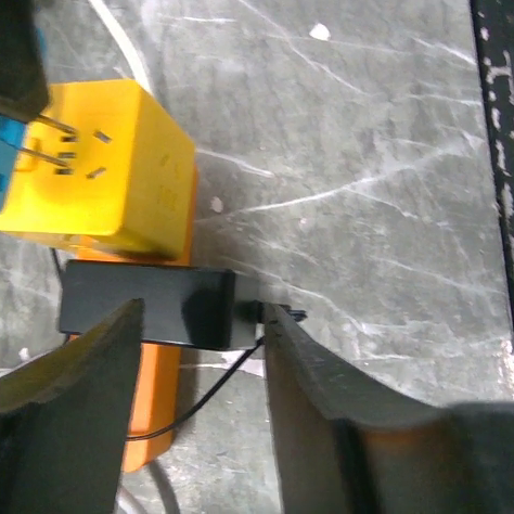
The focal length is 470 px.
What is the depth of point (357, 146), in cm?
23.5
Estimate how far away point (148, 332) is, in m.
0.173
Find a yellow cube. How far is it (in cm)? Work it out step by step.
Position in the image: (112, 198)
Opposite edges: (85, 236), (106, 80)
Apparent size = sqrt((106 - 85)^2 + (236 - 80)^2) = 157 px
Physical size: about 5.8 cm
Distance from the camera = focal length * physical size / apparent size = 470 * 5.8 / 157 = 17.4 cm
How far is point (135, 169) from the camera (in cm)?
16.9
